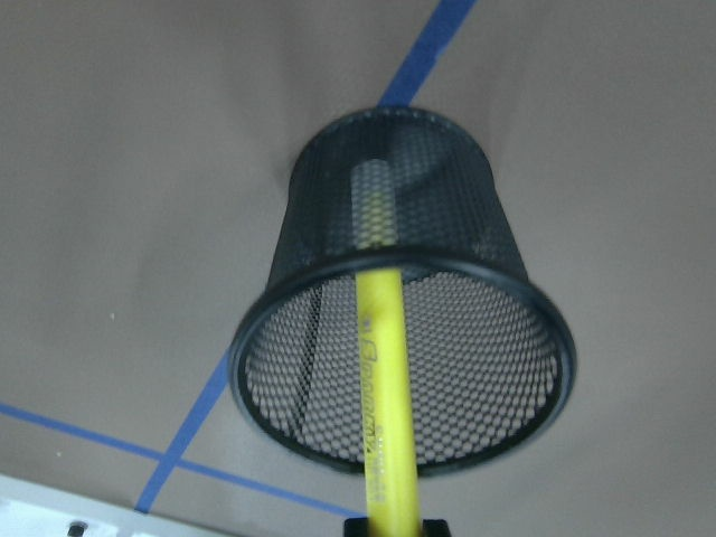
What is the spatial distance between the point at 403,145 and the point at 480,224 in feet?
0.15

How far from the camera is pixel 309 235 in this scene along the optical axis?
0.447 feet

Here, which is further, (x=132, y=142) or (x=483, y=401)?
(x=132, y=142)

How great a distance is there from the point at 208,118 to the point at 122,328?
0.13m

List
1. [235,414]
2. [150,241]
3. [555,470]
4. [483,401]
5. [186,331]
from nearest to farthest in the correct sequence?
[483,401] < [150,241] < [186,331] < [235,414] < [555,470]

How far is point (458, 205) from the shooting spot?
14.0cm

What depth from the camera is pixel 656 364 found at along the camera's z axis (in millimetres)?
265

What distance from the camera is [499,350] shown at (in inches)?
6.68

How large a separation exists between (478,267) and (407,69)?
9.6cm

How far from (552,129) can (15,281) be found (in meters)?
0.24

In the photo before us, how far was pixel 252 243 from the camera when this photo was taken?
225 millimetres

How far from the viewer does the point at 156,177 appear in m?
0.21

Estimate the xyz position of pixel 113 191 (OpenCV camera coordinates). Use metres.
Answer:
(-0.100, -0.032, 0.211)

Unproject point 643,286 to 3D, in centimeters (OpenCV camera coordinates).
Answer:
(12.9, 0.7, 23.4)

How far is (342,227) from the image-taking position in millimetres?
131

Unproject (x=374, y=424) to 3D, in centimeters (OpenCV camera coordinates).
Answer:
(0.5, 4.4, 14.7)

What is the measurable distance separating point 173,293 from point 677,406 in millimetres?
274

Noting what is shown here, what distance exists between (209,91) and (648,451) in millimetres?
313

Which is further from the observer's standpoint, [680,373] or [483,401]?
[680,373]

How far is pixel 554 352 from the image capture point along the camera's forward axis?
13.0 cm

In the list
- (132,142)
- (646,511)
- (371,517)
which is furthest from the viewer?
(646,511)

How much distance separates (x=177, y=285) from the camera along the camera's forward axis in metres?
0.24

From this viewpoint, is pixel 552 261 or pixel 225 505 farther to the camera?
pixel 225 505
